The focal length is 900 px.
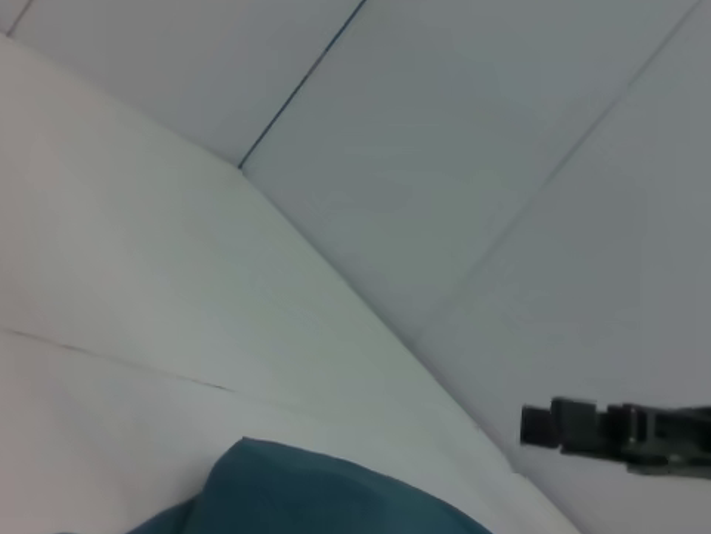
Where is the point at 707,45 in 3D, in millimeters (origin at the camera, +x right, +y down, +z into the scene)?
(372, -235, 975)

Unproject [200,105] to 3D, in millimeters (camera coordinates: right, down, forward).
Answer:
(-204, -213, 1182)

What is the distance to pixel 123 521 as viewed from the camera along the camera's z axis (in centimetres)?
36.6

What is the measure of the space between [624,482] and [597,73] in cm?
45.3

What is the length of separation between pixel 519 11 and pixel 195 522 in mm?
883

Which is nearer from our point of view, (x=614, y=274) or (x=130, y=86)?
(x=614, y=274)

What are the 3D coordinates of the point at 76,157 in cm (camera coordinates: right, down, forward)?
(-23.8, -9.3, 76.4)

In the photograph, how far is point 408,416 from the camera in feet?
2.67

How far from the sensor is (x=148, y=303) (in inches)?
23.39

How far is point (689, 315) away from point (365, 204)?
0.43 m

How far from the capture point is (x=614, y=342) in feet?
3.10

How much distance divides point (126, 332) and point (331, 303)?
471 mm

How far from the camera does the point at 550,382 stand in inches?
38.28

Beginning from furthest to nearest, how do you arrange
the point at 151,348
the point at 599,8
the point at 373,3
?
the point at 373,3 > the point at 599,8 > the point at 151,348

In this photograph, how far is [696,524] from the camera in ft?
2.81

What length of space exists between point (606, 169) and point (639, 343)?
19.9cm

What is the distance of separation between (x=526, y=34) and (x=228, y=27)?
36.9 cm

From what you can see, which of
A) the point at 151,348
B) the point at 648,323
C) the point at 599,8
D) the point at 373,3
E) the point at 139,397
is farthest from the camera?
the point at 373,3

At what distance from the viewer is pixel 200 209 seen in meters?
0.92

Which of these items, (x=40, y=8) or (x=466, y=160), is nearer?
(x=40, y=8)

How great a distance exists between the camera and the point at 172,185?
919 mm

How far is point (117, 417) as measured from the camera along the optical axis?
0.43m

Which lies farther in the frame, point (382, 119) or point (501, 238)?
point (382, 119)
